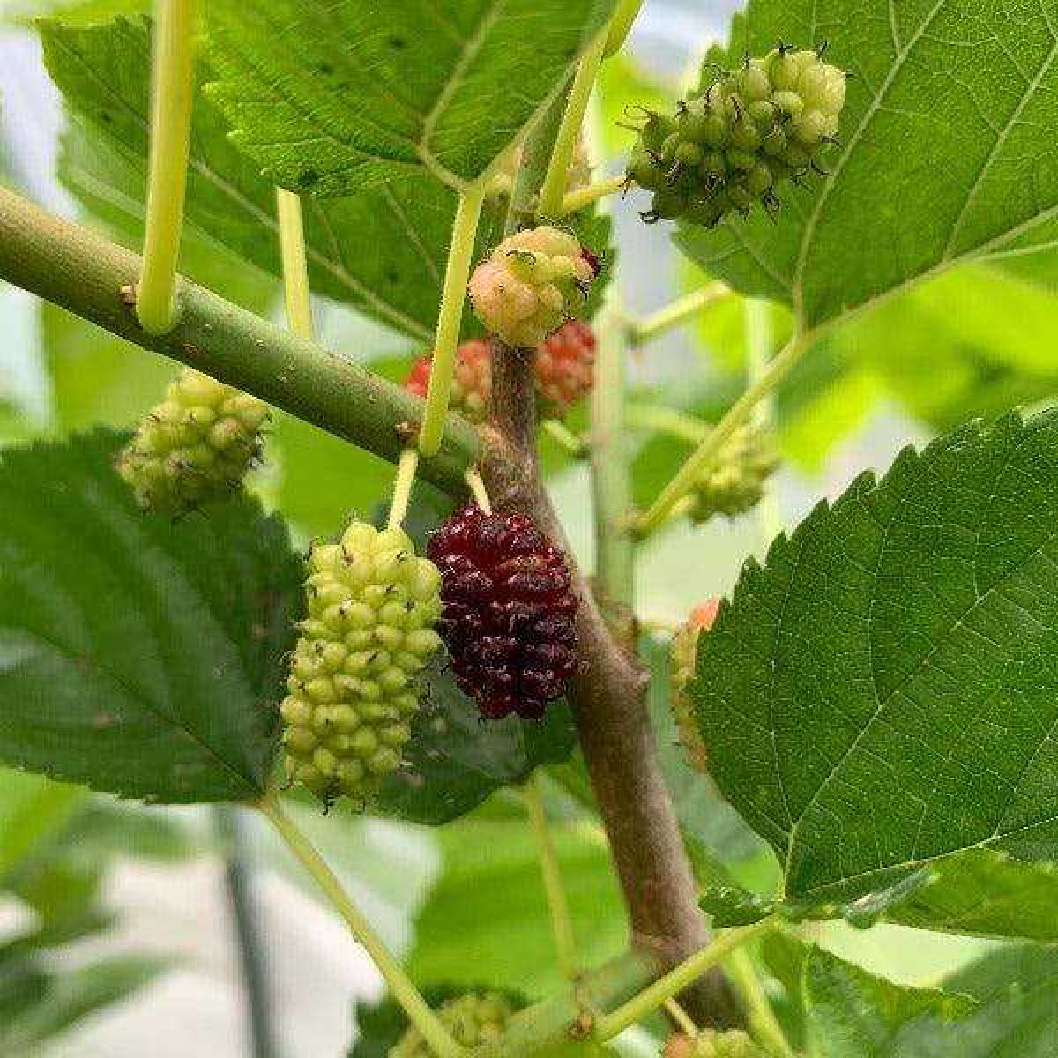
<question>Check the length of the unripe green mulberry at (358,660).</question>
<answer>Roughly 0.025 m.</answer>
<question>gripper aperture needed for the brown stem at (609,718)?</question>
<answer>Roughly 0.008 m.</answer>
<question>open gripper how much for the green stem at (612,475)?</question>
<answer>Roughly 0.004 m.</answer>
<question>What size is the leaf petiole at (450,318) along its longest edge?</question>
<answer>Roughly 0.026 m.</answer>
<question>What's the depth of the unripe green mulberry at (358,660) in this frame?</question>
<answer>Roughly 0.211 m.</answer>
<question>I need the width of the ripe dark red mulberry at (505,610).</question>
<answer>Roughly 0.013 m.</answer>
